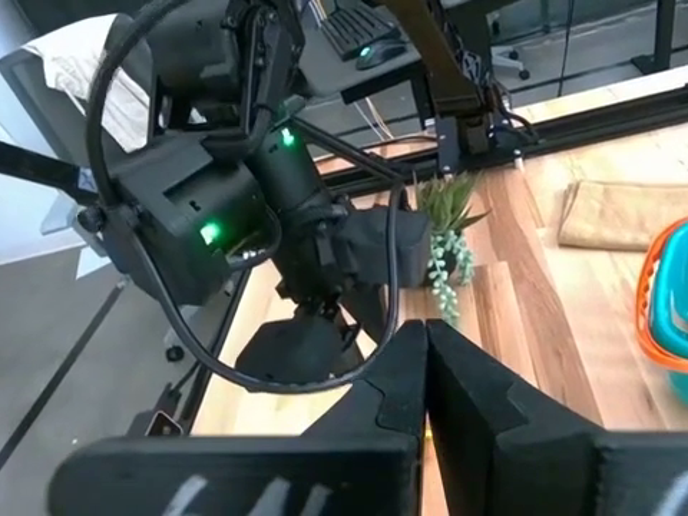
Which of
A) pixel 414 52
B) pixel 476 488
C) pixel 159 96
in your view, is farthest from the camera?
pixel 414 52

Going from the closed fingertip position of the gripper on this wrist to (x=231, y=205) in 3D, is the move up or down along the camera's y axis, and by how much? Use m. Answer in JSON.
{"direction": "up", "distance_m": 0.044}

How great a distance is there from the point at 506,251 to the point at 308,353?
14.29 inches

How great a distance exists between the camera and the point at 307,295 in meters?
0.293

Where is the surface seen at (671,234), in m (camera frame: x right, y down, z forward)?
(0.277, -0.020, 0.368)

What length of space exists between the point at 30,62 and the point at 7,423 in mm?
1488

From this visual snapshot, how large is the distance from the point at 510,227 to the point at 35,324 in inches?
112.82

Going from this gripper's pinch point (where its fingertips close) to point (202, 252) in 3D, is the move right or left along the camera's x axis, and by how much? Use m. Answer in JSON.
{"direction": "left", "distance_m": 0.085}

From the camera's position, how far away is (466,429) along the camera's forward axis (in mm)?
70

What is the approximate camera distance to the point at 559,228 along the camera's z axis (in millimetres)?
540

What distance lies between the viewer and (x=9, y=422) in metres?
2.114

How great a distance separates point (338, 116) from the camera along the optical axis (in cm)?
313.3

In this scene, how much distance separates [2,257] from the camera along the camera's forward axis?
3.454 m

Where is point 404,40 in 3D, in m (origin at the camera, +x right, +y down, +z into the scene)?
(0.147, -0.519, 1.101)

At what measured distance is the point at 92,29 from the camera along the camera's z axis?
1755 mm

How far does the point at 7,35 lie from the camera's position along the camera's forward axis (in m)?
2.764

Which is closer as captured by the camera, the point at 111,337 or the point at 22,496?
the point at 22,496

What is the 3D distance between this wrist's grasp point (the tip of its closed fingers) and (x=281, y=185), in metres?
0.168

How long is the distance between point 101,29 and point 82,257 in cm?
181.1

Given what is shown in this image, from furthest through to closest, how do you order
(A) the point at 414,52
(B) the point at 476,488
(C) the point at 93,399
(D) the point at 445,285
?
(C) the point at 93,399 → (A) the point at 414,52 → (D) the point at 445,285 → (B) the point at 476,488

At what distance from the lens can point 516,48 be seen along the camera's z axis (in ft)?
10.913

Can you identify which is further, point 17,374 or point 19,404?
point 17,374

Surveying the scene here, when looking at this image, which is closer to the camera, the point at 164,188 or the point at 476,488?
the point at 476,488

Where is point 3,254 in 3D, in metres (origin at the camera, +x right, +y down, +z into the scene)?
(-2.351, -0.024, 3.431)

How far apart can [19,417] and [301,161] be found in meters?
2.422

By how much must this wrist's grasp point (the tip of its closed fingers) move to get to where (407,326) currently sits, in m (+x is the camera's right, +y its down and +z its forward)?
(-0.007, -0.004, -0.009)

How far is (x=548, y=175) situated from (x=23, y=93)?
179.5cm
